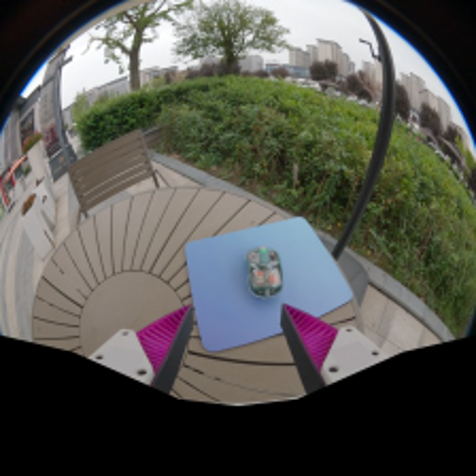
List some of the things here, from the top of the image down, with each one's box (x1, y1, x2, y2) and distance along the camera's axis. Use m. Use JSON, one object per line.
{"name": "brown slatted chair", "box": [68, 130, 159, 217], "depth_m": 0.788}
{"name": "blue mouse pad", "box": [185, 217, 353, 351], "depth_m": 0.267}

